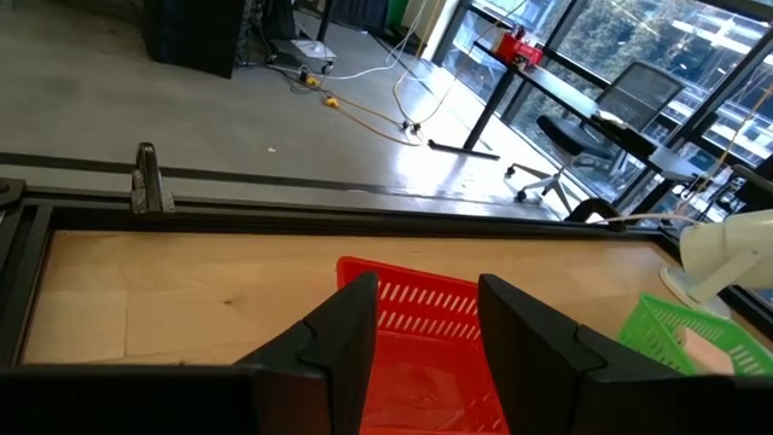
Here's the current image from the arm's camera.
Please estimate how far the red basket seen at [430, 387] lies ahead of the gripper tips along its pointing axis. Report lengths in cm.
About 12 cm

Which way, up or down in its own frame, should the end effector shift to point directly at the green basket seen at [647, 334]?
Down

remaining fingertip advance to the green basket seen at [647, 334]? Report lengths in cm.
About 22 cm

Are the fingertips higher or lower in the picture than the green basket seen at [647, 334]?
Higher

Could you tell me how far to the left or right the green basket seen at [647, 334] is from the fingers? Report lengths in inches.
9 in to the right

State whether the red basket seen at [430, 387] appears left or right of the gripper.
Right

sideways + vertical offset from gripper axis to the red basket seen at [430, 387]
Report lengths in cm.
2 cm to the right, 15 cm down

